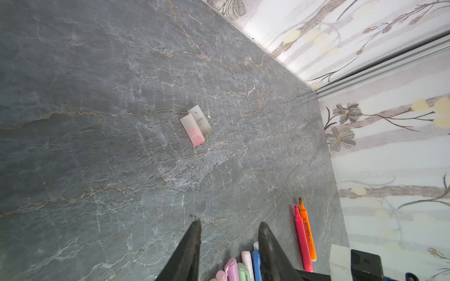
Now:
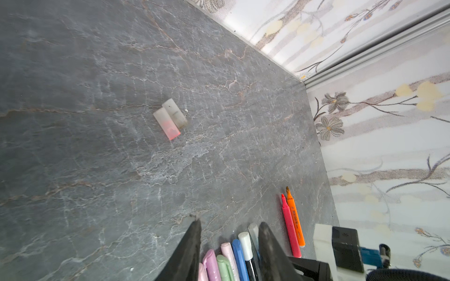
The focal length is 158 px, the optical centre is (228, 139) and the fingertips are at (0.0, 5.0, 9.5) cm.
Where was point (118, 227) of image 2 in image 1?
[144, 233]
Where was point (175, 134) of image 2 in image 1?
[200, 141]
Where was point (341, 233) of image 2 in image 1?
[362, 259]
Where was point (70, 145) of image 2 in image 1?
[104, 148]
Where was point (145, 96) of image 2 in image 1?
[172, 102]
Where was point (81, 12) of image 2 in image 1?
[119, 18]
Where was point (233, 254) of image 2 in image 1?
[251, 264]
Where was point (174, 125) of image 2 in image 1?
[200, 131]
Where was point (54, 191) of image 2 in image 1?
[88, 195]
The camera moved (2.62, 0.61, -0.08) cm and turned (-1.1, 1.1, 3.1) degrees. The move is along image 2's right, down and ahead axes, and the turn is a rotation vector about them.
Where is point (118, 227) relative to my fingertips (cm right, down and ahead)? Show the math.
Match in image 1: (144, 233)
Lens distortion: small
Without the rotation = (144, 233) rotated by (1.1, -1.1, -3.1) degrees = (146, 234)
Shift in x = 146 - 118 = 28 px
Pixels from centre = 146 - 228 = -82 px
Depth = (focal length * move right - pixels from centre * move ahead) / shift = (158 * 2.62 - (-82) * (-0.08)) / 28 = (413.96 - 6.56) / 28 = 407.4 / 28 = 14.5 cm
Right of the camera ≈ -10.2 cm
Down from the camera ≈ 7.7 cm
Offset = (right, down, depth) - fingertips = (-10.2, 7.7, 14.5) - (0.0, 5.0, 9.5) = (-10.2, 2.7, 5.0) cm
Between the fingers? no
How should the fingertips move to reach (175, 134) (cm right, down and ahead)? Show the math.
Match in image 1: (200, 141)
Lens distortion: small
Without the rotation = (200, 141) rotated by (1.1, -1.1, -3.1) degrees = (197, 140)
Shift in x = 197 - 175 = 22 px
Pixels from centre = 197 - 228 = -31 px
Depth = (focal length * move right - pixels from centre * move ahead) / shift = (158 * 2.62 - (-31) * (-0.08)) / 22 = (413.96 - 2.48) / 22 = 411.48 / 22 = 18.7 cm
Right of the camera = (x - centre x) * depth / focal length = (175 - 228) * 18.7 / 158 = -6.3 cm
Down from the camera = (y - centre y) * depth / focal length = (134 - 139) * 18.7 / 158 = -0.6 cm
Offset = (right, down, depth) - fingertips = (-6.3, -0.6, 18.7) - (0.0, 5.0, 9.5) = (-6.3, -5.6, 9.2) cm
Between the fingers? no
